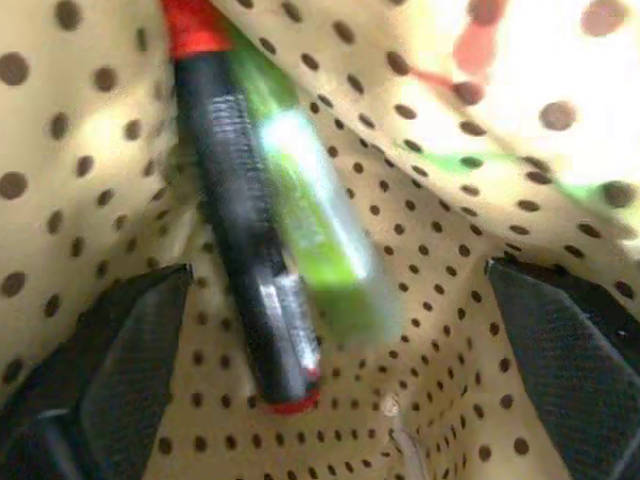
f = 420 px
Of the two, pixel (26, 204) and the slim red-capped dark marker located at (241, 250), which one is farther back? Tell me briefly. Probably the slim red-capped dark marker located at (241, 250).
Kindly provide the distance between pixel (243, 18) and the slim red-capped dark marker located at (241, 250). Tell me briefly. approx 0.052 m
Report the depth value at pixel (271, 302). Tell me briefly. Approximately 0.110 m.
Calculate the distance from pixel (26, 204) to pixel (100, 260). Tell me briefly. approx 0.023 m
What distance separates pixel (87, 49) from the camera? Answer in a sentence. That's 0.066 m.
